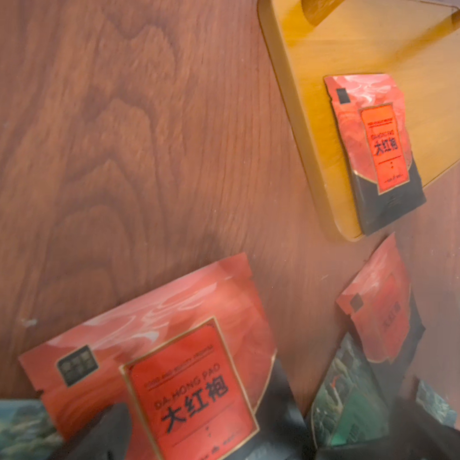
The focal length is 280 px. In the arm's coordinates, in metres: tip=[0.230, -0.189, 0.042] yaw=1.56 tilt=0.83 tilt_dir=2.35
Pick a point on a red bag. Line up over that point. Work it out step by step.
Red bag: pixel (187, 385)
Spot straight below the gripper: (220, 384)
Error right in the image ≈ -0.014 m
Error up in the image ≈ 0.003 m
Image right, in the arm's axes = (cos(yaw), sin(yaw)) = (cos(1.56), sin(1.56)) = (0.011, 1.000)
Image up, in the arm's axes = (-sin(yaw), cos(yaw)) = (-1.000, 0.011)
Move = error right · image right + error up · image up = -0.014 · (0.011, 1.000) + 0.003 · (-1.000, 0.011) = (-0.003, -0.014) m
New position = tip + move = (0.230, -0.189) + (-0.003, -0.014) = (0.227, -0.203) m
Length of the move = √((-0.003)² + (-0.014)²) = 0.014 m
Already lined up (within 0.02 m)? 0.014 < 0.02, so yes
